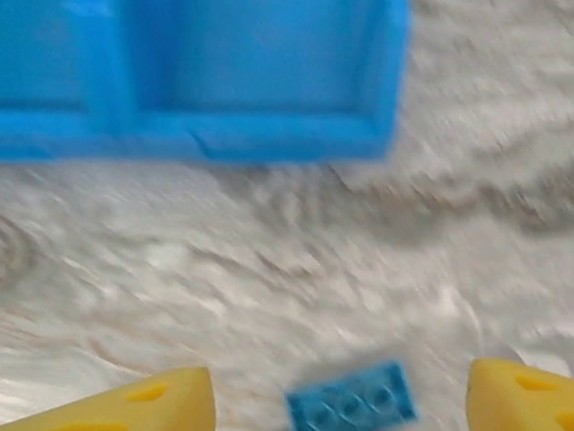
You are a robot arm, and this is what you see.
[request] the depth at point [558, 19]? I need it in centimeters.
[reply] 38.5cm
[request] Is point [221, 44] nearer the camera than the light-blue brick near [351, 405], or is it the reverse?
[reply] The light-blue brick near [351, 405]
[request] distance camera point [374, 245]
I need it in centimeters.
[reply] 32.0cm
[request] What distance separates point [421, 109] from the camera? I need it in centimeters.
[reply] 35.5cm
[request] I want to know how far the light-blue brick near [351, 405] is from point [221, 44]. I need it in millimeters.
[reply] 254mm
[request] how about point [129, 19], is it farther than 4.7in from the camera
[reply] Yes
